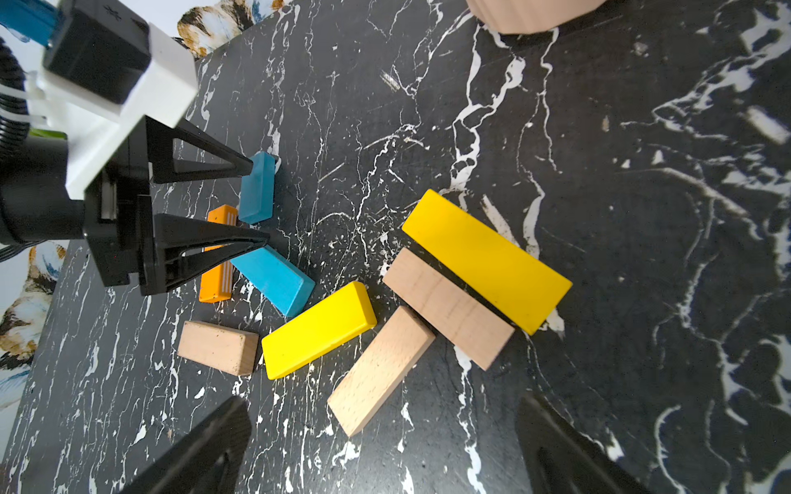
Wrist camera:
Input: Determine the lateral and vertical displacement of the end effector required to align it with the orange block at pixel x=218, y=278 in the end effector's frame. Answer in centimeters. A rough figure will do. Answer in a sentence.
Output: To center the orange block at pixel x=218, y=278 on the tool axis, the gripper moves 15 cm to the left and 5 cm down.
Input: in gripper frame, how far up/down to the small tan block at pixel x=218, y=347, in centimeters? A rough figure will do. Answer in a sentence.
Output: For the arm to point straight at the small tan block at pixel x=218, y=347, its up/down shift in the gripper's frame is 9 cm down.
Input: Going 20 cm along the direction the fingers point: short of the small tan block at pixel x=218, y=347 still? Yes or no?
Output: no
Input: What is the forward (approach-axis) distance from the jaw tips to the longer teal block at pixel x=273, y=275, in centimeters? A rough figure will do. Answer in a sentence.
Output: The approach depth from the fingertips to the longer teal block at pixel x=273, y=275 is about 13 cm.
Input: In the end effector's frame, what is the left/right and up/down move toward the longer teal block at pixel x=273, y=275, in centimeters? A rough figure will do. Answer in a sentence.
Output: To line the gripper up with the longer teal block at pixel x=273, y=275 in its own frame, it should move 9 cm to the left and 3 cm down.
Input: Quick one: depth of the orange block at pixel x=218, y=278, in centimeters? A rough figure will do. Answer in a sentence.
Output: The z-distance from the camera to the orange block at pixel x=218, y=278 is 26 cm.
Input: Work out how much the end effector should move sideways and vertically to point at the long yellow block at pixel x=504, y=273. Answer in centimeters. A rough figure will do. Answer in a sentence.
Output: Before approaching the long yellow block at pixel x=504, y=273, the arm must first move 6 cm to the right and 1 cm up.
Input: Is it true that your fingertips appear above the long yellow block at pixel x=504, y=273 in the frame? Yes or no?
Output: No.
